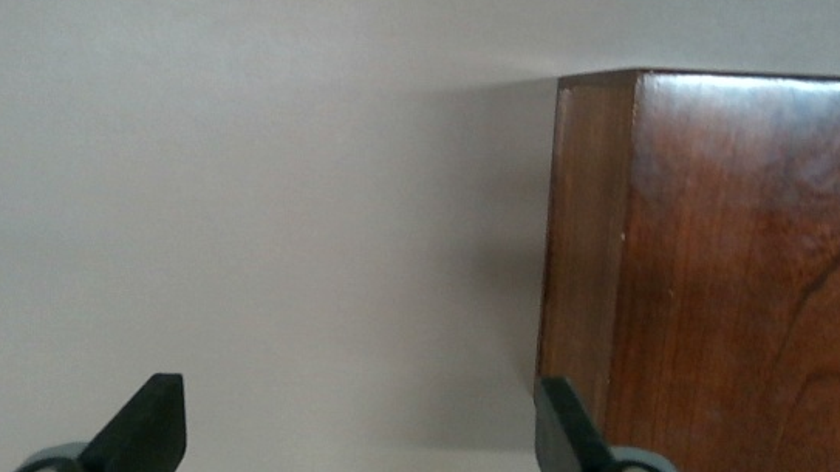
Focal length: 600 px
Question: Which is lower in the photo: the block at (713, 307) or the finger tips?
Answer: The finger tips are lower in the photo.

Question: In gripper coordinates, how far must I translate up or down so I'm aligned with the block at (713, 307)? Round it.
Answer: The gripper should go 5 centimeters down.

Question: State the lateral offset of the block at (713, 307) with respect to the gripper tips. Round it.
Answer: 23 centimeters to the right, roughly.

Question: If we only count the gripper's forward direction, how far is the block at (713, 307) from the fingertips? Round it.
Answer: Around 25 centimeters to go.

